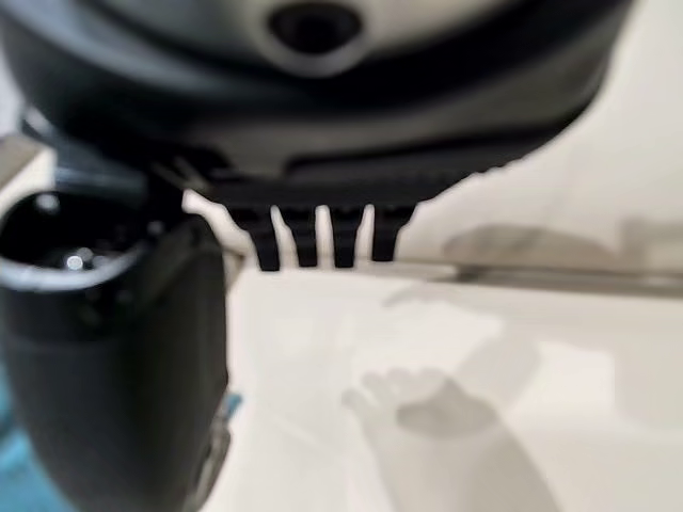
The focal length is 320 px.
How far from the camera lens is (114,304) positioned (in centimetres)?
6.6

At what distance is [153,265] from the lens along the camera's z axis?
70 millimetres

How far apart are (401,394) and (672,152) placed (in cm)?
23.6

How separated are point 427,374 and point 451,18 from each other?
26.5cm

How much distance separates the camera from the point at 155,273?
0.235 feet

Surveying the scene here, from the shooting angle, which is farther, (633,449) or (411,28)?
(633,449)

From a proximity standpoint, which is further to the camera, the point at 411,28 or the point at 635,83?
the point at 635,83

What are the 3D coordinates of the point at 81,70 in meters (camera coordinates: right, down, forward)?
(-0.039, -0.030, 0.049)

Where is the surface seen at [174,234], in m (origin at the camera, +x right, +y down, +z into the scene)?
(-0.038, -0.007, 0.073)

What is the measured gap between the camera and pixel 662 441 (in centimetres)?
18.1

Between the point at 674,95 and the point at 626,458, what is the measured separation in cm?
20.4

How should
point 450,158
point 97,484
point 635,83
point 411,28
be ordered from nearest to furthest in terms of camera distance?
1. point 411,28
2. point 450,158
3. point 97,484
4. point 635,83

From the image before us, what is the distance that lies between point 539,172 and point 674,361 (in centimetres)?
14.3

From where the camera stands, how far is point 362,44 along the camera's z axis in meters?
0.05

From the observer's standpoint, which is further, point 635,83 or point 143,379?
point 635,83

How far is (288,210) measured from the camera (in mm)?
94

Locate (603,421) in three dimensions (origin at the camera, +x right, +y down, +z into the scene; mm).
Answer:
(162, 96, 197)

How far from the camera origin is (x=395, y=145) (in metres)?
0.06

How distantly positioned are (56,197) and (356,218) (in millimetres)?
76

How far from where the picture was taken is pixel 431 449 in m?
0.24

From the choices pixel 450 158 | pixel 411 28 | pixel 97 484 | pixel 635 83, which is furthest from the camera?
pixel 635 83

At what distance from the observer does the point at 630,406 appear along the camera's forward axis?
195mm

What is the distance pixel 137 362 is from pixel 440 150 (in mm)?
81
